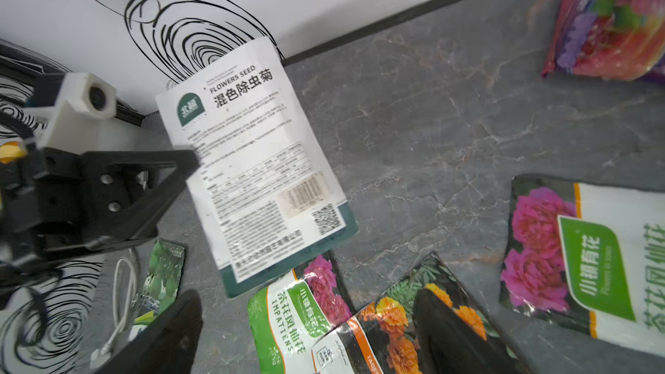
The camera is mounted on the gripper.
distance, fingertips to the flower-field packet seen at <584, 264> = 9 inches
